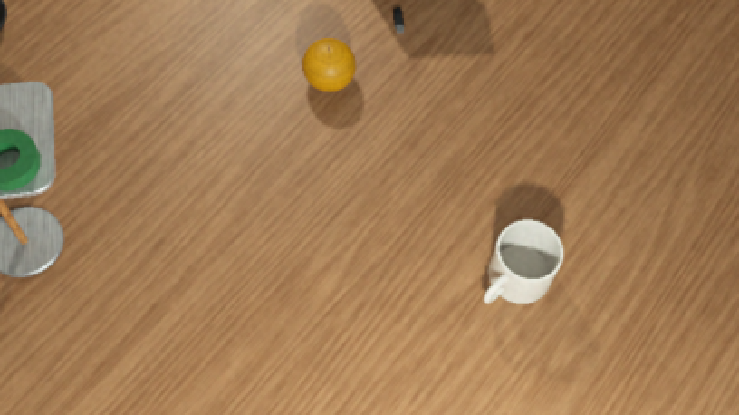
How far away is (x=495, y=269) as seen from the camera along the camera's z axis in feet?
4.333

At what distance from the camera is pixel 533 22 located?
1.561m

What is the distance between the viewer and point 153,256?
4.473 ft

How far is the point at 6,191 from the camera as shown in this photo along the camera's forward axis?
1.101m

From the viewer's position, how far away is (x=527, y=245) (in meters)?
1.379

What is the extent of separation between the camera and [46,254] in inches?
53.18
